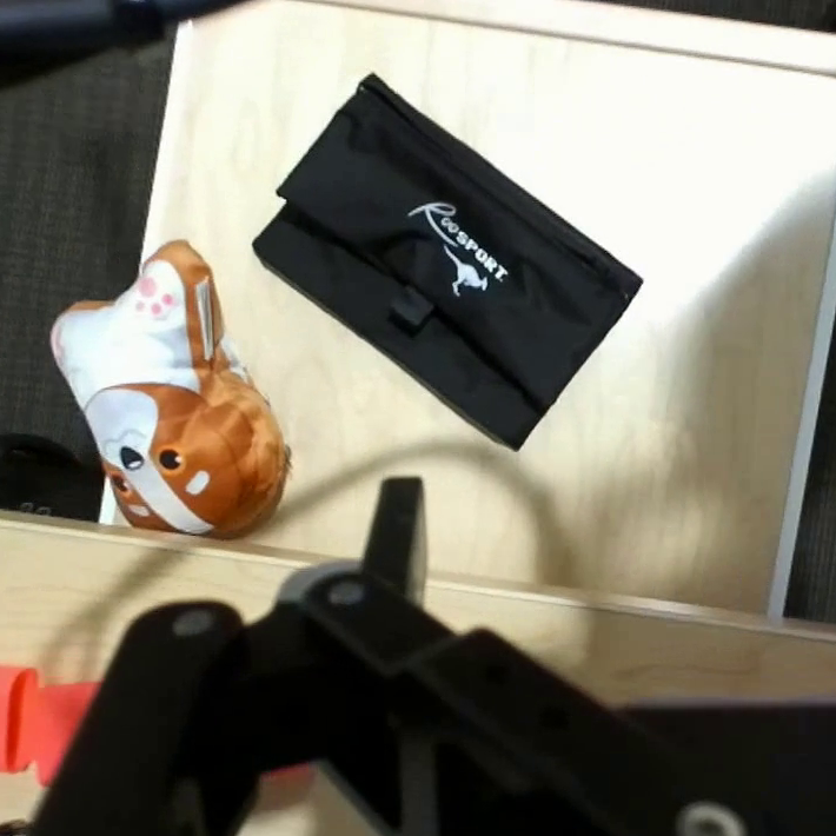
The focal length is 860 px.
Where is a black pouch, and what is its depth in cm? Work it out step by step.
Location: (410, 237)
Opposite edges: (303, 158), (579, 367)
Span in the image = √((579 − 303)² + (367 − 158)²) = 346 px
Actual span ≈ 16.2 cm
Depth = focal length × actual span ÷ span in the image = 860 × 16.2 ÷ 346 = 40.3 cm
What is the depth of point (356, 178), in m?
0.406
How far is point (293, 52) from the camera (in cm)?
43.2
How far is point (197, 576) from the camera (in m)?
0.362
